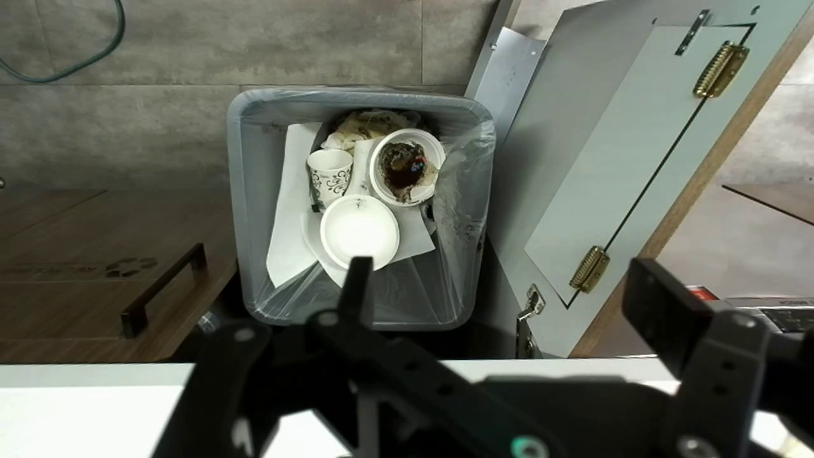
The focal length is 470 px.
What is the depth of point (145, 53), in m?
1.149
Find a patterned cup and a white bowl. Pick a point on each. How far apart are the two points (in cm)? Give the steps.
Patterned cup: at (329, 161), depth ≈ 90.7 cm
White bowl: at (360, 224), depth ≈ 93.0 cm
Gap across the image ≈ 13.6 cm
Depth gap = 93.0 - 90.7 = 2.3 cm
Straight-line distance = √(gap across the image² + depth gap²) = √(13.6² + 2.3²) = 13.8 cm
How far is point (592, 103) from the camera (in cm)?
64.2
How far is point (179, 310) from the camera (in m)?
0.629
